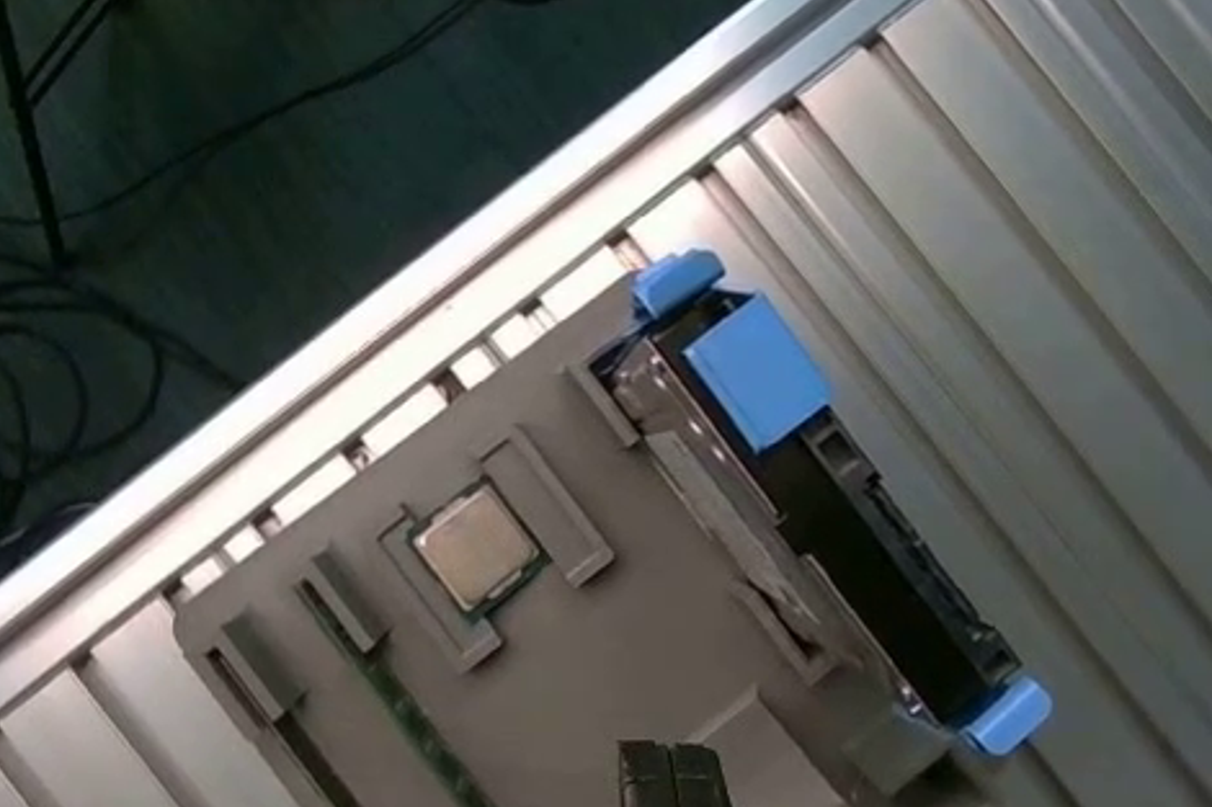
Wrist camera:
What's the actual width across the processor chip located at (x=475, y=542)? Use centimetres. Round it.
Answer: Approx. 3 cm.
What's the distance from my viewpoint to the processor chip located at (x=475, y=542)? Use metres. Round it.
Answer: Approx. 0.34 m.
